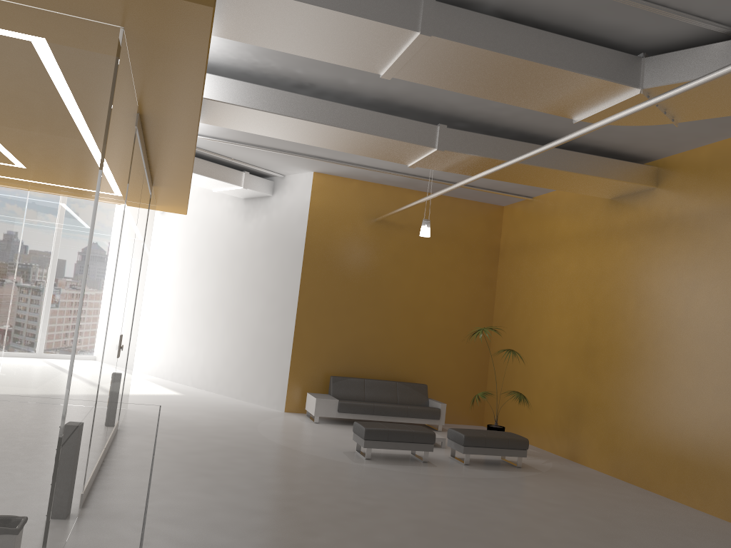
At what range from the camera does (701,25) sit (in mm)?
5206

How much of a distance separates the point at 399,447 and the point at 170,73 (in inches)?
224

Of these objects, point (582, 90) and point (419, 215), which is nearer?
point (582, 90)

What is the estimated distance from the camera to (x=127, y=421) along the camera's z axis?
8.99 m

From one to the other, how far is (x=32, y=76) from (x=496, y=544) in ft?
16.0

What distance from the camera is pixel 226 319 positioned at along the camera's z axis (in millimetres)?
13200

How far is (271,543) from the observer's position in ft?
15.7

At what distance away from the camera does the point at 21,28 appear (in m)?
3.55

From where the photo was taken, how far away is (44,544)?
11.3ft

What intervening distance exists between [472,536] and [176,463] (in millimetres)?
3300

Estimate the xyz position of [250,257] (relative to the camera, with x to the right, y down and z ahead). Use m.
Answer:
(-2.34, -0.33, 12.92)

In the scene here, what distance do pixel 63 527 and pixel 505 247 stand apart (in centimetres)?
1012

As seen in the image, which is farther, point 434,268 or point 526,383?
point 434,268

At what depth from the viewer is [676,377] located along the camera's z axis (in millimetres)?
8069

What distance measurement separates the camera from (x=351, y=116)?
7.61m

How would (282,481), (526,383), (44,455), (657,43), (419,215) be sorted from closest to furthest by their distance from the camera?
(44,455) → (657,43) → (282,481) → (526,383) → (419,215)

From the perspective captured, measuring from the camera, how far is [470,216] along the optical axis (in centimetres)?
1284

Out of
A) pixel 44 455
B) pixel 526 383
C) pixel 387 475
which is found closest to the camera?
pixel 44 455

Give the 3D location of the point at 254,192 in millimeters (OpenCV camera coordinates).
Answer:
(-2199, -1619, 12542)

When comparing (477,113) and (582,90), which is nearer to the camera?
(582,90)

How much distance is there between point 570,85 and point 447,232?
22.7 ft

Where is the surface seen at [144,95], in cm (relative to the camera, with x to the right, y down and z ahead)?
(-171, -138, 490)

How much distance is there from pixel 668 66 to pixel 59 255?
5.12m
